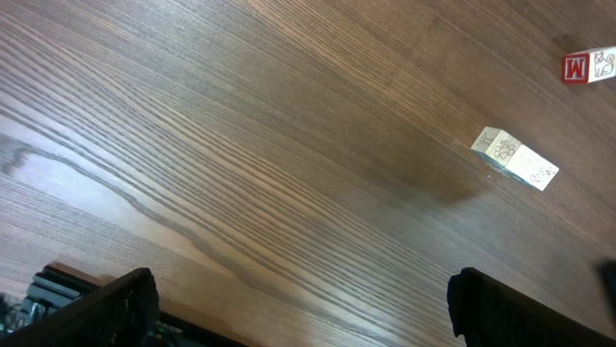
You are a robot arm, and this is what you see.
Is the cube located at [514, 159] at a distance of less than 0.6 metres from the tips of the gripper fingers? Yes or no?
yes
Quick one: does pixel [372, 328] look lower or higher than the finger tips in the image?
lower
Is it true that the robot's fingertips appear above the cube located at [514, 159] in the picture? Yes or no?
no
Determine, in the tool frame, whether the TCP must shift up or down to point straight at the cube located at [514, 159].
down
